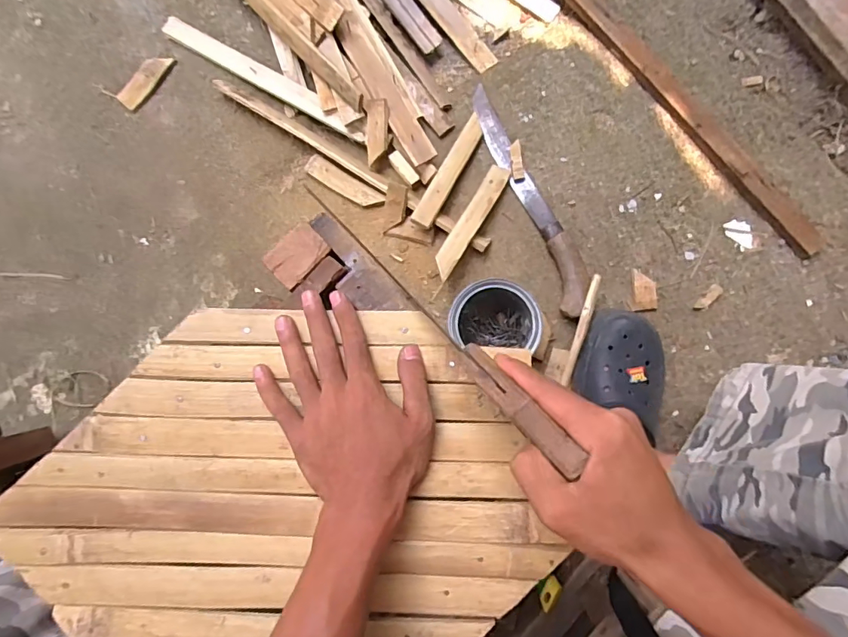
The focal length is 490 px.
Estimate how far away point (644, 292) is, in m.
0.67
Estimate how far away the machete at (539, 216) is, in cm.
67.9
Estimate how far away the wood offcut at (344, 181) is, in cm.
69.9
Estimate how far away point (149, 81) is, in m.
0.72
